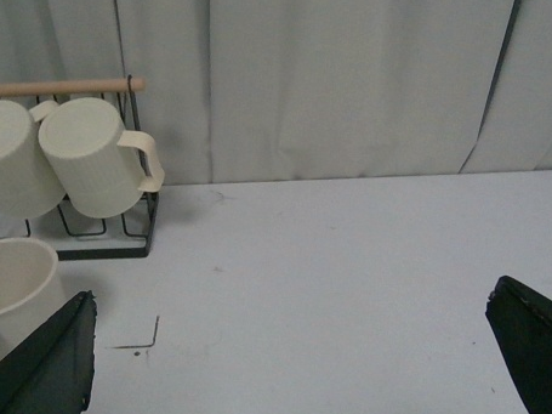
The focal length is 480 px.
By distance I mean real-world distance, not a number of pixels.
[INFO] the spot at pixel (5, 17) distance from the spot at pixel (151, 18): 5.9 inches
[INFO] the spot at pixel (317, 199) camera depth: 24.4 inches
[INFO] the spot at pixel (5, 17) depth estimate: 18.2 inches
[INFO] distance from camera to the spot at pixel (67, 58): 19.5 inches
